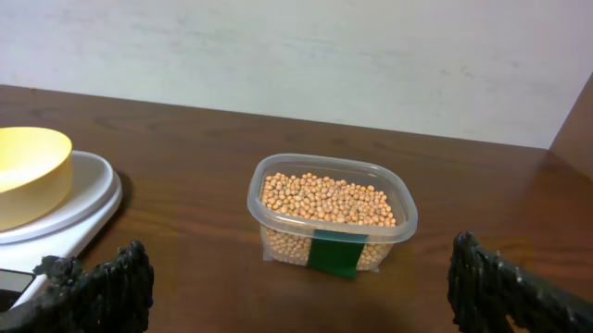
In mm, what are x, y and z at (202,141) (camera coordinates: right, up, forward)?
(-151, 38, 497)

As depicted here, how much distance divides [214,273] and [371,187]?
0.185 m

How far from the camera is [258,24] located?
536 millimetres

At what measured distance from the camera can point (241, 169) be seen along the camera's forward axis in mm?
439

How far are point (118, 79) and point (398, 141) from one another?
564mm

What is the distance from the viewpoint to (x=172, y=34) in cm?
53.9

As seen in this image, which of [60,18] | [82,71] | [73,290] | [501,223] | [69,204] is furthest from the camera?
[82,71]

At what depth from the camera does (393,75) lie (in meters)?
0.588

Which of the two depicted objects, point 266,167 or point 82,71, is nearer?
point 266,167

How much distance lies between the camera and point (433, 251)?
13.60 inches

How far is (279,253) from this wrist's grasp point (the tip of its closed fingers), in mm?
201

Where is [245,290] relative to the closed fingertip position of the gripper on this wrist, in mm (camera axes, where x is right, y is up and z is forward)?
(-44, -79, 177)

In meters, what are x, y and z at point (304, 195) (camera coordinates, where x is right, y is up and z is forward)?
(0.011, -0.032, 0.314)

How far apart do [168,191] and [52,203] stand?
128mm

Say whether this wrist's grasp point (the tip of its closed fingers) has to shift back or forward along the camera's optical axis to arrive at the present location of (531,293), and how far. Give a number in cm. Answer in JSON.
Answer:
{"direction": "back", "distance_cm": 3.5}

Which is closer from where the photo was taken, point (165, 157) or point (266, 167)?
point (266, 167)

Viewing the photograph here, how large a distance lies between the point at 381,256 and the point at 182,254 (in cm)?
19.4

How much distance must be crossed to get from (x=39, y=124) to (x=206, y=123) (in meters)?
0.268

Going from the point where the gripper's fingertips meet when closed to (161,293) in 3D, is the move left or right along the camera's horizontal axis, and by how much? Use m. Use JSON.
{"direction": "left", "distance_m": 0.115}

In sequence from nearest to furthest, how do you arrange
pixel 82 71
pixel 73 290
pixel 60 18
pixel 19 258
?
pixel 73 290
pixel 19 258
pixel 60 18
pixel 82 71

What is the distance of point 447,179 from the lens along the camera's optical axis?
49.3 cm

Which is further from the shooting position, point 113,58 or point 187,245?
point 113,58

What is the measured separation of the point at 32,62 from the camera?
0.561 metres

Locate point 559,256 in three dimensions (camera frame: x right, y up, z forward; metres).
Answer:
(0.327, -0.113, 0.367)

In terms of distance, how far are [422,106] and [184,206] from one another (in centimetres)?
50.4

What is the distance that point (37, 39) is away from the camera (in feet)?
1.769

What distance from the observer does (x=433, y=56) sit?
570 mm
